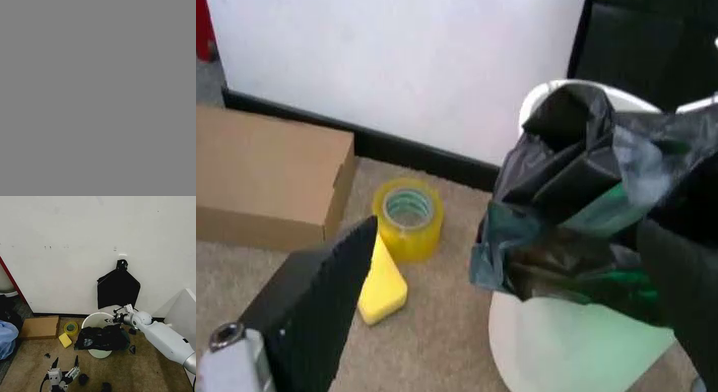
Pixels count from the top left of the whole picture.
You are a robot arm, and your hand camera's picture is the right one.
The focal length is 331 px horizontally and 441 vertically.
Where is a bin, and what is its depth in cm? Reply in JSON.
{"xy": [572, 358], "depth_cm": 36.4}
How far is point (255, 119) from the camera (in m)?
0.580
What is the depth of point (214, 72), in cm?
68.4
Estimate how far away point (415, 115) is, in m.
0.635
